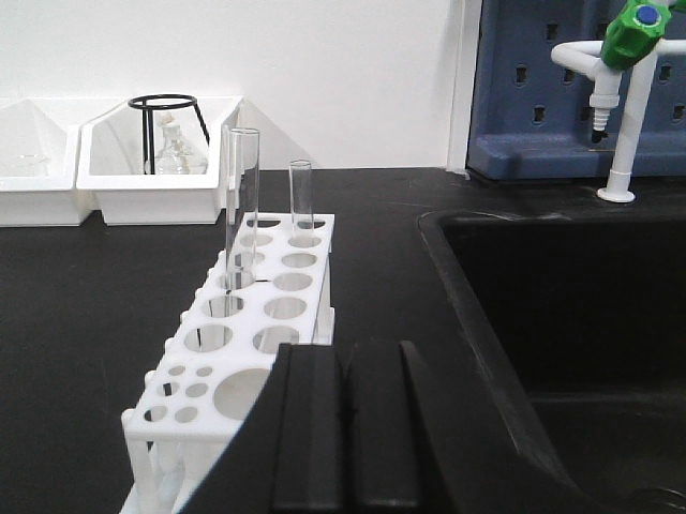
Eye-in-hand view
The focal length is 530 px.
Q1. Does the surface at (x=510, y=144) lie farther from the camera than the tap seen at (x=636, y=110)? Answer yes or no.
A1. yes

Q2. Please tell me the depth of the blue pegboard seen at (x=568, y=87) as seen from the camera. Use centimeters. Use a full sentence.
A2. In camera coordinates, the blue pegboard seen at (x=568, y=87) has a depth of 76.1 cm.

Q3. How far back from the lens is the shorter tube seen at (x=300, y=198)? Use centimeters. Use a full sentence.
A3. Looking through the camera, the shorter tube seen at (x=300, y=198) is about 35.8 cm away.

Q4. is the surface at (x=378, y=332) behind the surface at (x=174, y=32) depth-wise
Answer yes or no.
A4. no

